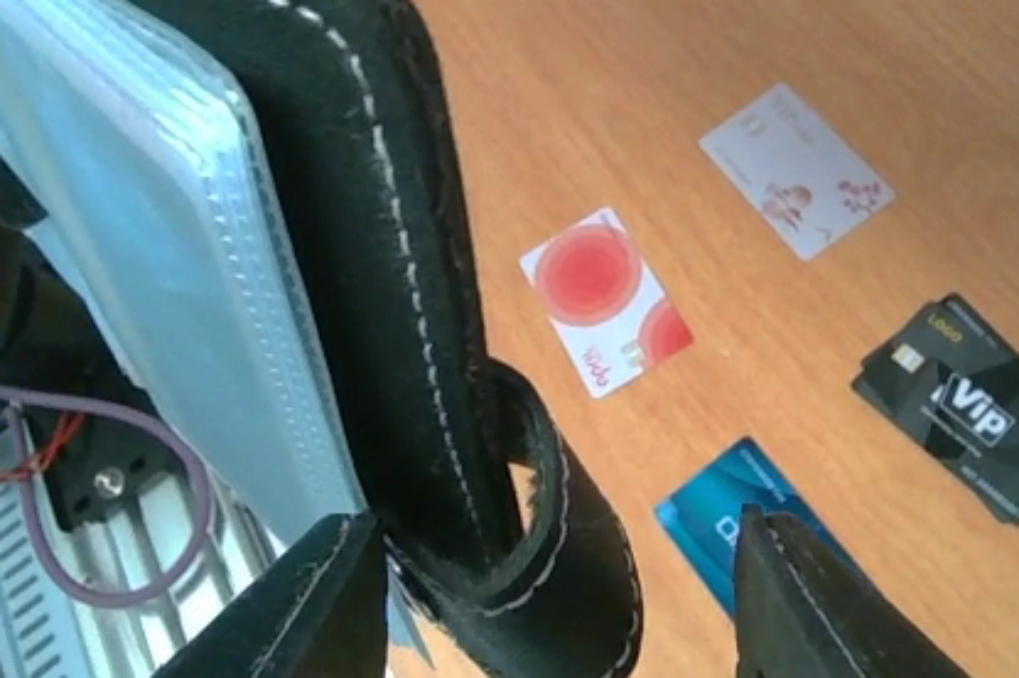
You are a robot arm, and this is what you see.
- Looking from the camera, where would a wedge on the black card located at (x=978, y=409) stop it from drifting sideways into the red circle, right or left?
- Left
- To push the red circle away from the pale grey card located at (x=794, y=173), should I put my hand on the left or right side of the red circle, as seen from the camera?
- Right
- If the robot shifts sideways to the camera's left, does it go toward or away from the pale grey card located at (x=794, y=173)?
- Away from
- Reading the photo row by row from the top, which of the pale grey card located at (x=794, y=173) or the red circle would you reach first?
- The pale grey card
